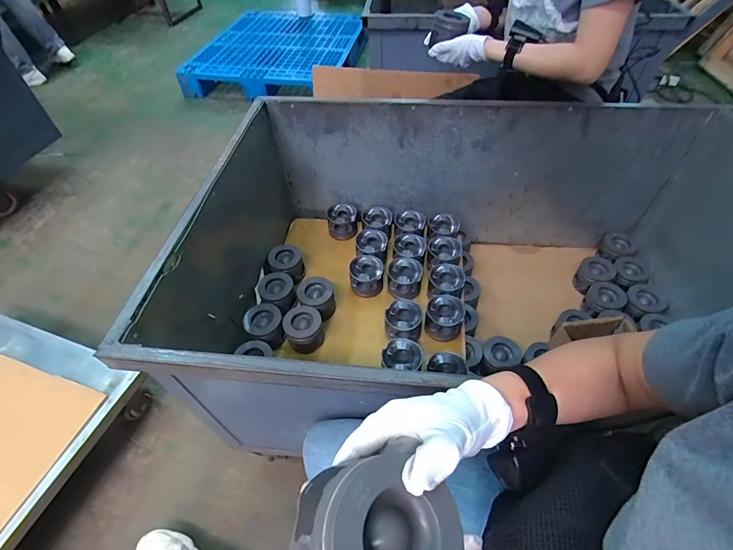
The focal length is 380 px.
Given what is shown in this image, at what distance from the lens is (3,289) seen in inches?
54.32

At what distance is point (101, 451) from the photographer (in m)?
1.037

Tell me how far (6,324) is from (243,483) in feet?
2.733

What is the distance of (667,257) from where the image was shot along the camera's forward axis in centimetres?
107.7

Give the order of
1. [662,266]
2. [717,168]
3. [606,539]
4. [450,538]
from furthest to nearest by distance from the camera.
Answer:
[662,266] → [717,168] → [606,539] → [450,538]

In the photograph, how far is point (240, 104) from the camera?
2188 mm

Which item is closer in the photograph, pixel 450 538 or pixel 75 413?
pixel 450 538

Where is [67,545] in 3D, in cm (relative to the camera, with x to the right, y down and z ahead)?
(-72.4, 65.6, 91.2)

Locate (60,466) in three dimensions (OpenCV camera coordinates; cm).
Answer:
(-70.6, 44.3, 86.9)

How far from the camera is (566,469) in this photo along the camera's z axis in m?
0.328

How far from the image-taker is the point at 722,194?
1.006m

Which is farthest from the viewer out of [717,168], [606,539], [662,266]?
[662,266]

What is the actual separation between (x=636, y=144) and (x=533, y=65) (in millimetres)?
343

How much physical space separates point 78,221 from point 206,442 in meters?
1.184

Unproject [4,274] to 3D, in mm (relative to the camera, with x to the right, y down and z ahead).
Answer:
(-1368, -1, 1424)

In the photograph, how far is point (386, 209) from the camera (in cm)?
111.9

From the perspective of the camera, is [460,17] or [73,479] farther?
[73,479]

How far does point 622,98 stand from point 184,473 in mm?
1602

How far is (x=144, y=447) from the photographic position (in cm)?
104.6

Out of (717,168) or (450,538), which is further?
(717,168)

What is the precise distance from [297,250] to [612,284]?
85.2 centimetres

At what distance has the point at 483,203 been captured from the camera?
3.603 feet

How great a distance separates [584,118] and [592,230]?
37.3 cm
